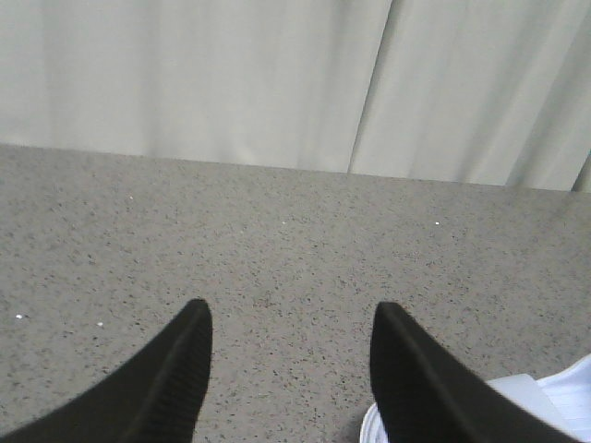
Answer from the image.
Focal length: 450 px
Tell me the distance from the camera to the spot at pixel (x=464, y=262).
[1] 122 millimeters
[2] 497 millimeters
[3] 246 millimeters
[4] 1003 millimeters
[2] 497 millimeters
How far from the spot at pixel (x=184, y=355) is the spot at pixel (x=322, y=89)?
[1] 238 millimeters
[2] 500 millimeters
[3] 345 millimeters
[2] 500 millimeters
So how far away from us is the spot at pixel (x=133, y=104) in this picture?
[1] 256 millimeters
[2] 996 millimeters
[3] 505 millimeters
[3] 505 millimeters
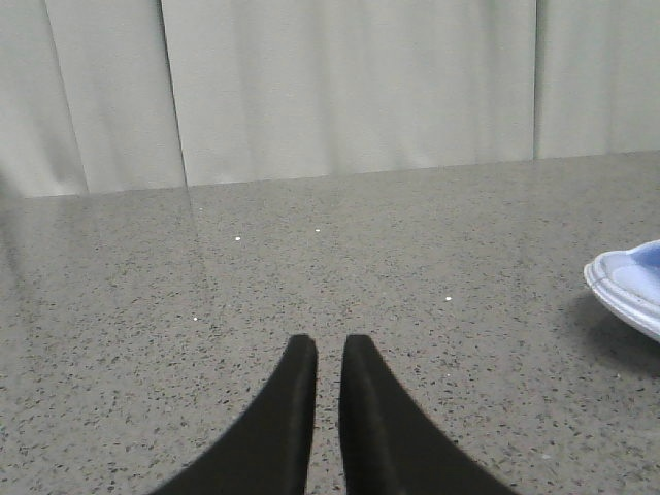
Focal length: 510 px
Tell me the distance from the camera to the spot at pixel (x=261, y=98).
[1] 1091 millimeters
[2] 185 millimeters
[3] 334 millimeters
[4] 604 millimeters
[4] 604 millimeters
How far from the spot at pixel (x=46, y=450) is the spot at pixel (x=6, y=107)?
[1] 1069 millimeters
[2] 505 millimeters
[2] 505 millimeters
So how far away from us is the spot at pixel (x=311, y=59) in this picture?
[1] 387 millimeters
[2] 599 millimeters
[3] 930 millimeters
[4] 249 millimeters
[2] 599 millimeters
